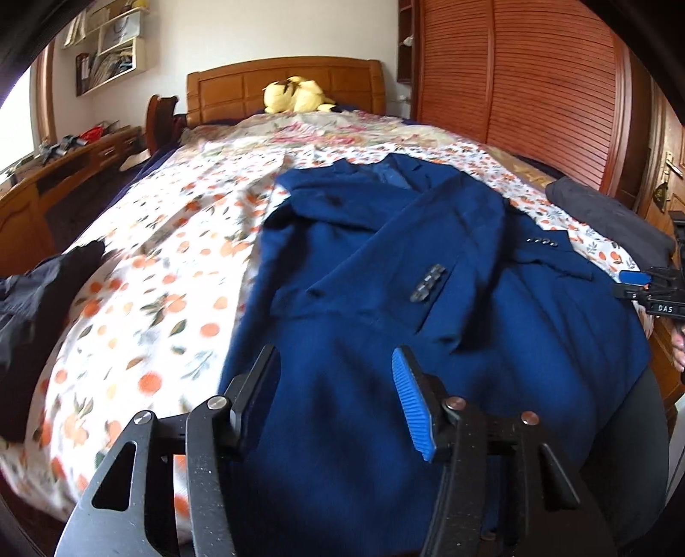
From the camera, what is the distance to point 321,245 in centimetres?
30.4

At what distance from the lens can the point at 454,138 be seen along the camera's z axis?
33.09 inches

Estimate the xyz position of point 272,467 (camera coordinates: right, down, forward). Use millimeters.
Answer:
(-33, 92, 112)

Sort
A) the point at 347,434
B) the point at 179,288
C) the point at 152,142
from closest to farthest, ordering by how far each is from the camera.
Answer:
the point at 347,434
the point at 179,288
the point at 152,142

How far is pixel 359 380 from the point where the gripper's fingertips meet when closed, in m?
0.04

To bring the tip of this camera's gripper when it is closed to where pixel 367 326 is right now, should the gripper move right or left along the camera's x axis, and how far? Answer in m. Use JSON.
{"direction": "right", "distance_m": 0.024}

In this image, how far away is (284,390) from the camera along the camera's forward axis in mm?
149

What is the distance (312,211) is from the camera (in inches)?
13.11

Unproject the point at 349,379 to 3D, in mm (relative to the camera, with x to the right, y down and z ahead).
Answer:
(8, 55, 157)

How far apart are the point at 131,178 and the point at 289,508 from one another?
1.41 metres

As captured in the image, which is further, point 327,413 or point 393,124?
point 393,124

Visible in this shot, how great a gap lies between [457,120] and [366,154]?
35.72 inches

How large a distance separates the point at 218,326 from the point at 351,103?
1.97m

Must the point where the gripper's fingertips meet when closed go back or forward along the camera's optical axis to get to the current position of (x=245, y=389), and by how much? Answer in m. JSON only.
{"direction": "back", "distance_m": 0.053}

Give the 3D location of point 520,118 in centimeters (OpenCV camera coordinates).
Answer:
(78.1, -72.9, 73.5)

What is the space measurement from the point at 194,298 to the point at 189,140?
134.8 centimetres

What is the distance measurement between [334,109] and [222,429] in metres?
1.76

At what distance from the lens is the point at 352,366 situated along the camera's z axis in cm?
16.5

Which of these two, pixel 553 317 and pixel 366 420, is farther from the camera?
pixel 553 317

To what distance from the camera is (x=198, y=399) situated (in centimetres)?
14.0

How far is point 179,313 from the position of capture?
8.34 inches

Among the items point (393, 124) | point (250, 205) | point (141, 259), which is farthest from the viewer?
point (393, 124)

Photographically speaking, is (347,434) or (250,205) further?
(250,205)

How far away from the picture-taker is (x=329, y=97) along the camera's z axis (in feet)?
4.98

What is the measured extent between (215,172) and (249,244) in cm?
43.0

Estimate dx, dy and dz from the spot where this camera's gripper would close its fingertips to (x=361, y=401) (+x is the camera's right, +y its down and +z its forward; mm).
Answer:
(15, 30, 15)

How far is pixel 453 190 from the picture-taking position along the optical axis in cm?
42.4
